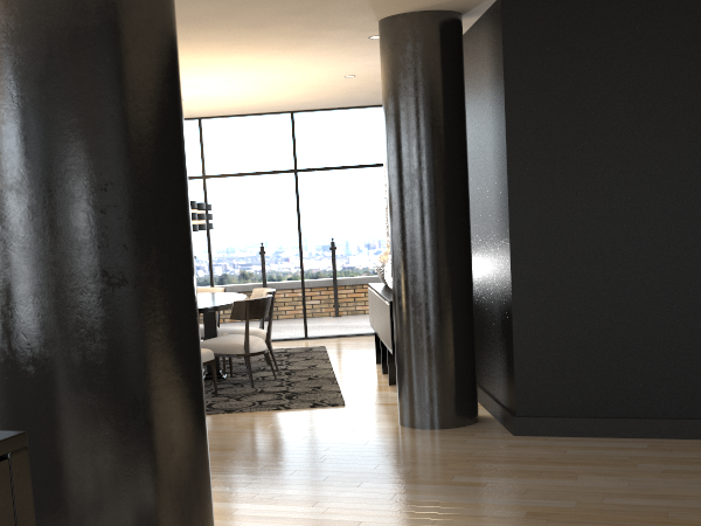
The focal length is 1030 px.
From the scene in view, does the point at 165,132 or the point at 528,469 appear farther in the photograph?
the point at 528,469

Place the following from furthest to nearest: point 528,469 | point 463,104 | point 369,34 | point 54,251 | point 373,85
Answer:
point 373,85
point 369,34
point 463,104
point 528,469
point 54,251

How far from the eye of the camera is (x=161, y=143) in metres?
3.49

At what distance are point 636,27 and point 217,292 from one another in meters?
5.48

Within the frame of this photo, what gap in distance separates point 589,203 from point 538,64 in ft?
2.95

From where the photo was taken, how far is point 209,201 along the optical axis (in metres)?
12.4

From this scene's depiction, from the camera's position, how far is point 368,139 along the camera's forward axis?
12508 millimetres

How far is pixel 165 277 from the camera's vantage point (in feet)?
11.4

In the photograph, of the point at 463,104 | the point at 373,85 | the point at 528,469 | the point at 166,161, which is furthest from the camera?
the point at 373,85

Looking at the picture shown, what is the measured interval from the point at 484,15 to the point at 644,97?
4.30ft

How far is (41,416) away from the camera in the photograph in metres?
3.27

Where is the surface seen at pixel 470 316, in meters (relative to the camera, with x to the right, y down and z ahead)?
(0.81, 0.36, 7.04)

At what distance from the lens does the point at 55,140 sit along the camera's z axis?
3.26 metres

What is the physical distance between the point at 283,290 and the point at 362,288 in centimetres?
97

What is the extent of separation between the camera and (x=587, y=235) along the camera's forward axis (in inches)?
253

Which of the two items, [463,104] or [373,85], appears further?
[373,85]

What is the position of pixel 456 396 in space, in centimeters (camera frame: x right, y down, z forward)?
(71, 90, 696)

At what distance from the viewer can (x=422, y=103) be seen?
685cm

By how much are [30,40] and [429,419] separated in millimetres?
4387

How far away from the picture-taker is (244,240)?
12.5 meters

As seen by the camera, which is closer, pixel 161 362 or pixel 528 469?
pixel 161 362

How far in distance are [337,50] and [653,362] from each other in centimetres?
349

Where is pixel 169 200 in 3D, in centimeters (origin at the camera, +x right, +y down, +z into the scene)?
(-62, -21, 352)
